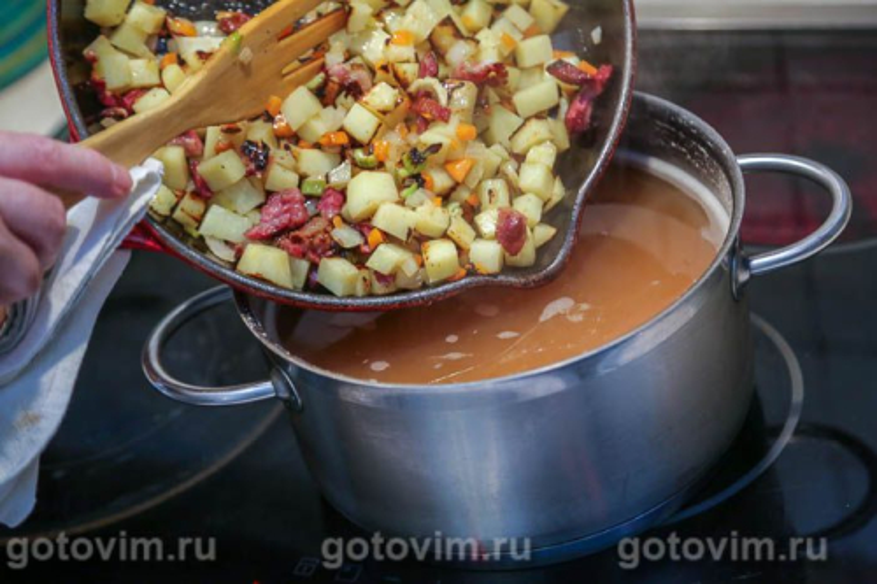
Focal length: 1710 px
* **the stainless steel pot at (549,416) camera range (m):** 0.738
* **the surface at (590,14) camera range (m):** 0.869
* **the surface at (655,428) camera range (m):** 0.763
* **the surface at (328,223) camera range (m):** 0.818
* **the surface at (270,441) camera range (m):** 0.888
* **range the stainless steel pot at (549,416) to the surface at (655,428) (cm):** 5.5
